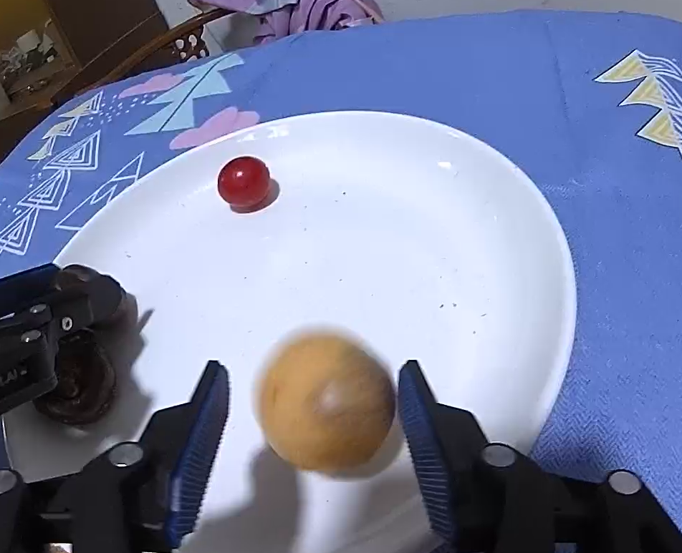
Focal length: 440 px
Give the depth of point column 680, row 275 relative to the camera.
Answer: 168mm.
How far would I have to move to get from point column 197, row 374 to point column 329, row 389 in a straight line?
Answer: 100mm.
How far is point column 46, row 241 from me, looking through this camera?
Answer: 302mm.
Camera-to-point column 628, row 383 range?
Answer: 148mm.
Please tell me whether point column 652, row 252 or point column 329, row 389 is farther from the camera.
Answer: Point column 652, row 252.
